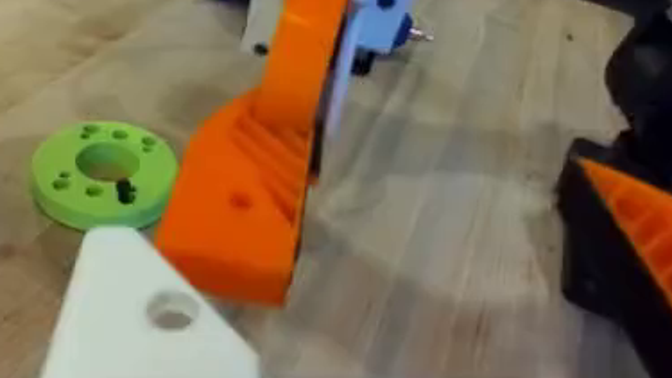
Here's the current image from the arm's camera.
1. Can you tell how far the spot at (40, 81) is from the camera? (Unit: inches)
18.1
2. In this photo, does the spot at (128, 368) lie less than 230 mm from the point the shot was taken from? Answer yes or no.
Yes
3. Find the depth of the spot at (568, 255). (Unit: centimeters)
45.1
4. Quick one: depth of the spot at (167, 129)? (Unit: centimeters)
45.7
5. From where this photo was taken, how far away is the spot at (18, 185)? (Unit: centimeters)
37.6
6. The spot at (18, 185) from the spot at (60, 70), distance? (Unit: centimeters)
13.5
